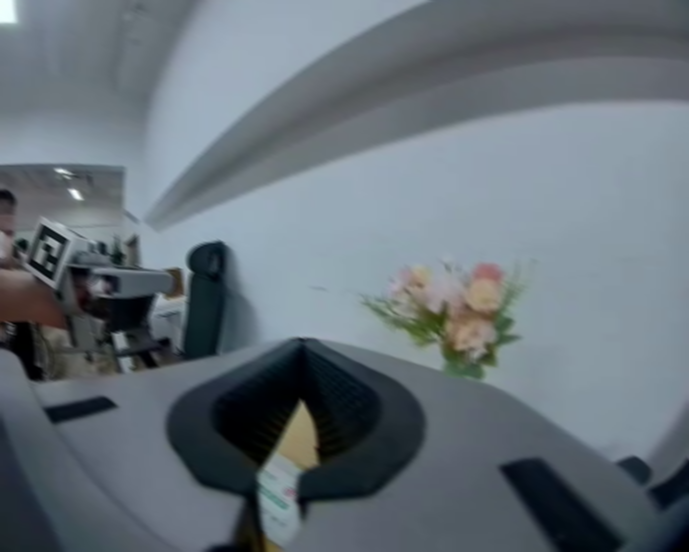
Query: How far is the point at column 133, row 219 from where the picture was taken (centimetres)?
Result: ~165.6 cm
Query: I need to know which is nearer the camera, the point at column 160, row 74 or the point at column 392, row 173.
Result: The point at column 392, row 173
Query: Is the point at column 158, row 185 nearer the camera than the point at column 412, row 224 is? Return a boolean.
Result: False
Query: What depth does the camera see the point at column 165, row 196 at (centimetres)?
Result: ~98.6 cm
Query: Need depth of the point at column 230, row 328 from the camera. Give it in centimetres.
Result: ~99.5 cm
